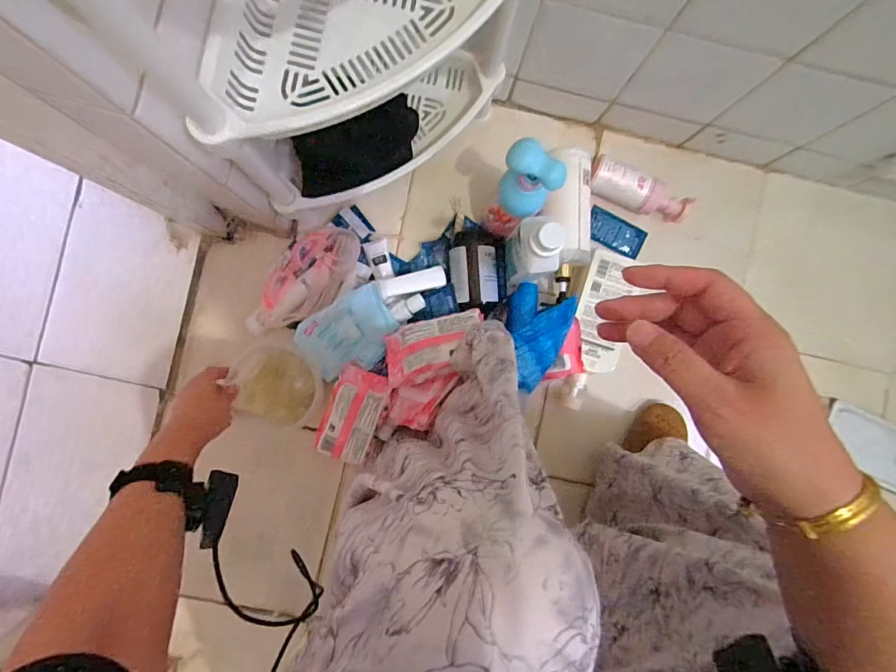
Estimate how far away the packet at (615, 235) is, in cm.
73.7
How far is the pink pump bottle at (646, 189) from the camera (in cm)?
70.0
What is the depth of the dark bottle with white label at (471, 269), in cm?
68.1
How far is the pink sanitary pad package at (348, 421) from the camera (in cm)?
66.1
